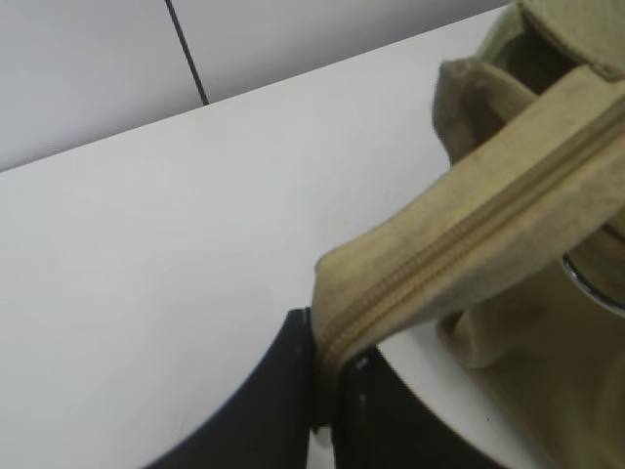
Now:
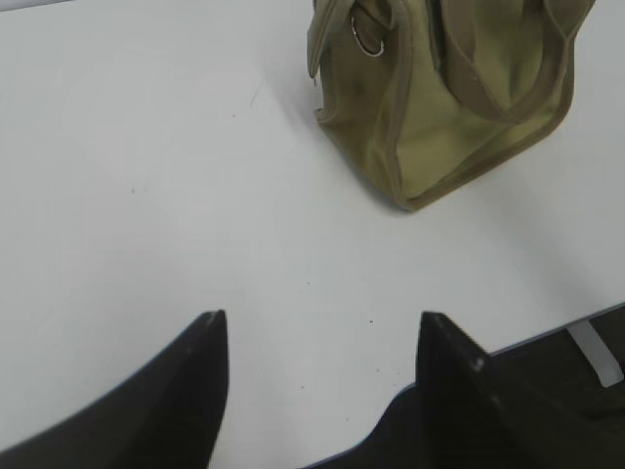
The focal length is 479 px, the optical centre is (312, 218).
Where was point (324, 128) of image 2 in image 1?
[462, 364]
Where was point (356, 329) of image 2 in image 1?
out of view
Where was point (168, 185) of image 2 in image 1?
out of view
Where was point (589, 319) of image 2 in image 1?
out of view
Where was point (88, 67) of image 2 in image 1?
[69, 268]
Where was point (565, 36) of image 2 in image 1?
out of view
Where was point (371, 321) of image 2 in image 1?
out of view
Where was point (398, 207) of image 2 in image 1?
out of view
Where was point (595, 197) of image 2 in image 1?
out of view
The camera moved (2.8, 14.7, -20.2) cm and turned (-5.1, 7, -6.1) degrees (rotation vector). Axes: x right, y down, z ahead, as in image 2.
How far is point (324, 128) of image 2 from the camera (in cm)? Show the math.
In image 1: (462, 364)
Lens distortion: small
With the camera's turn undone = (462, 364) rotated by (5.1, -7, 6.1) degrees = (384, 326)
Disparity in y = 326 − 128 = 198 px
Pixels from centre = 326 − 218 = 108 px
Depth = (focal length × move down − pixels from centre × move ahead) ÷ disparity = (479 × 14.7 − 108 × (-20.2)) ÷ 198 = (7041.3 − (-2181.6)) ÷ 198 = 9222.9 ÷ 198 = 46.6 cm
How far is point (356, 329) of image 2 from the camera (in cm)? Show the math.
In image 1: out of view, so can't triangulate
Estimated depth ≈ 35.8 cm
